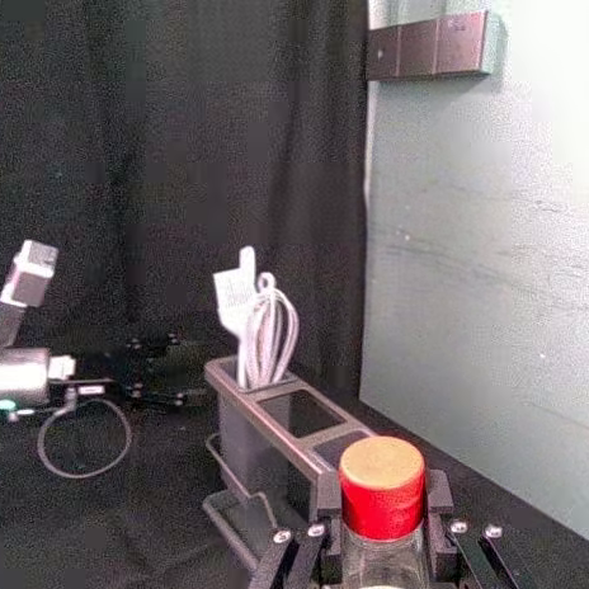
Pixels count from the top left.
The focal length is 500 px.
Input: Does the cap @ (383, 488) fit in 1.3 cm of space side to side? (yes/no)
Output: No.
